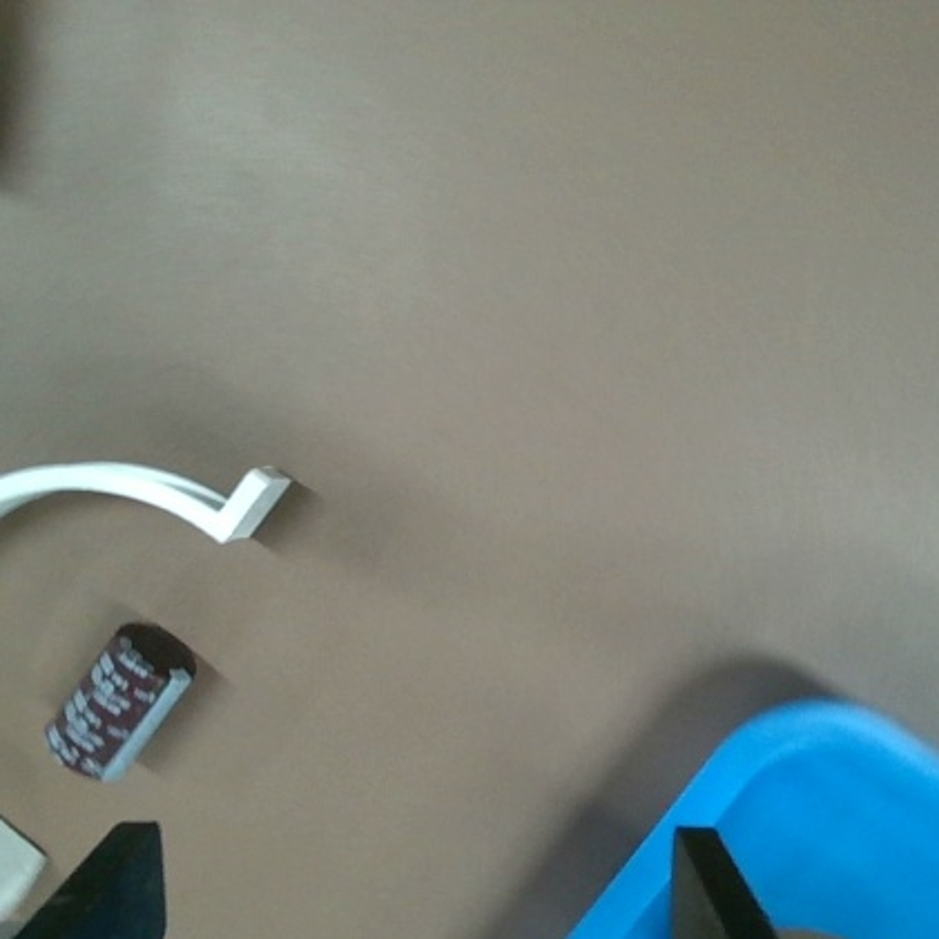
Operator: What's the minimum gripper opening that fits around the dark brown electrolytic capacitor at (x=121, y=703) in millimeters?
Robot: About 28 mm.
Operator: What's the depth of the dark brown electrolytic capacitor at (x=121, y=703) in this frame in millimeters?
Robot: I'd say 277 mm.
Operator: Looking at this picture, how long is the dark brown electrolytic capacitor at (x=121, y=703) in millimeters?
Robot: It's 52 mm long.
